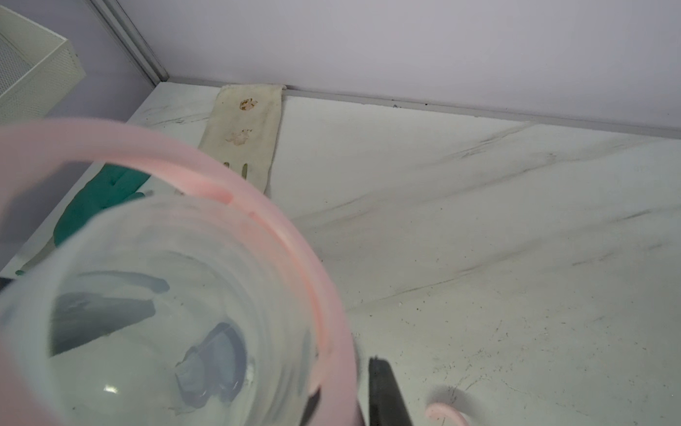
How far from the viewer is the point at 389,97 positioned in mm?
534

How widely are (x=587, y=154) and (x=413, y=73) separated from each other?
252 mm

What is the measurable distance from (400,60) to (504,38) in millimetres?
141

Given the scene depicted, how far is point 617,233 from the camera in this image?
0.348 metres

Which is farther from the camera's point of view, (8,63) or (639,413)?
(8,63)

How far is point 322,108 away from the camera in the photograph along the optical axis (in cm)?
53.6

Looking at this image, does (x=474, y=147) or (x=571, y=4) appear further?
(x=474, y=147)

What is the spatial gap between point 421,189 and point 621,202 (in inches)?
8.82

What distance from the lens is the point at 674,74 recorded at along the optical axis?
35.6 cm

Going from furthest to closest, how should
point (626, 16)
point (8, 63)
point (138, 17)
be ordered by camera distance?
1. point (138, 17)
2. point (8, 63)
3. point (626, 16)

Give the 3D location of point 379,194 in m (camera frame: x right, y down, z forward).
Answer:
(0.052, -0.024, 0.434)

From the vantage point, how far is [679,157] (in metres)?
0.372

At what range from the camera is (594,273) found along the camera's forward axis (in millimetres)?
335

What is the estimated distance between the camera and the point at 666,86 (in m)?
0.370

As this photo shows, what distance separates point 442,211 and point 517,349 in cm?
15.8

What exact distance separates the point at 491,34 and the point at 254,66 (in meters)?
0.402

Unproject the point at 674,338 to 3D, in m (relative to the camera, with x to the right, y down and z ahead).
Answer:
(0.306, 0.106, 0.296)

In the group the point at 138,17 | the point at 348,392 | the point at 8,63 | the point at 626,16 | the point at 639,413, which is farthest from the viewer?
the point at 138,17

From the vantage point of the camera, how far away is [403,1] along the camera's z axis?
402 millimetres

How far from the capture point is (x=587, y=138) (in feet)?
1.345

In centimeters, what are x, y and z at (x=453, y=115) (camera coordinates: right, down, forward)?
(16.8, -13.6, 47.3)

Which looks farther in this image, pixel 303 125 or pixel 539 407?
pixel 303 125

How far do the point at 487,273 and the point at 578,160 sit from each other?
188mm
